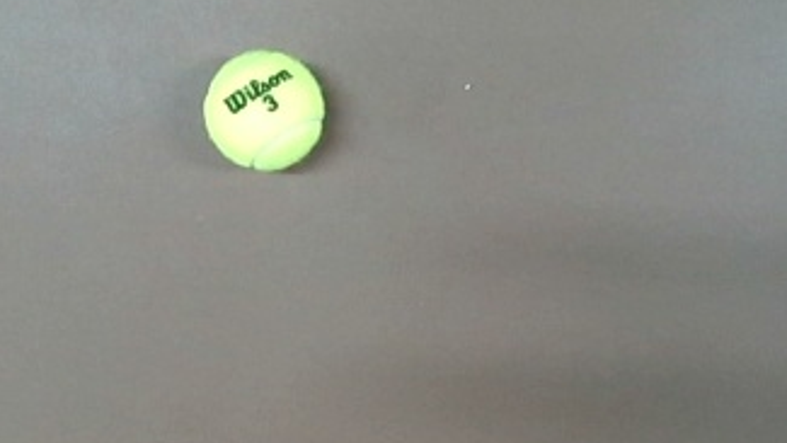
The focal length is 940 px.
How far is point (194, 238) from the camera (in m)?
0.592
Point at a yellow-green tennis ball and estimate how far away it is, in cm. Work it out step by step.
Position in the image: (265, 110)
Edge pixels: (202, 112), (325, 112)
Apparent size = 325 - 202 = 123 px
Actual size ≈ 7.0 cm
Distance = focal length × actual size / apparent size = 940 × 7.0 / 123 = 53.5 cm
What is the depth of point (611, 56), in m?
0.569
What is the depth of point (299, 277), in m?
0.595
